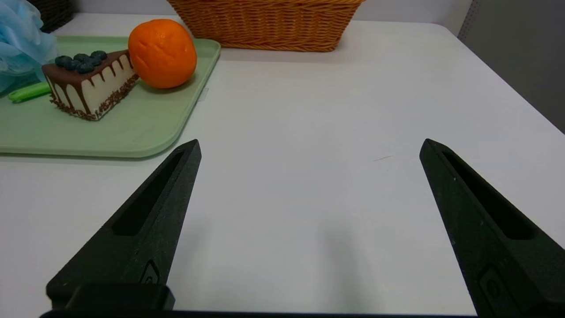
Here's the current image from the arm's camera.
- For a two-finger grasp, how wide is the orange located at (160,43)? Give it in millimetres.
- Approx. 69 mm
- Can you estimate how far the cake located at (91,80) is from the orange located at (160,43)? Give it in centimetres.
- Approx. 7.7 cm
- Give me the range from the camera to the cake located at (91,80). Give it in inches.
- Approx. 11.2 in
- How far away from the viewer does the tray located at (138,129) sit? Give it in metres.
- Approx. 0.290 m
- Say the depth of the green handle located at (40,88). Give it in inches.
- Approx. 12.9 in
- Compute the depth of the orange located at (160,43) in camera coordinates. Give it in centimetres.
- Approx. 30.1 cm
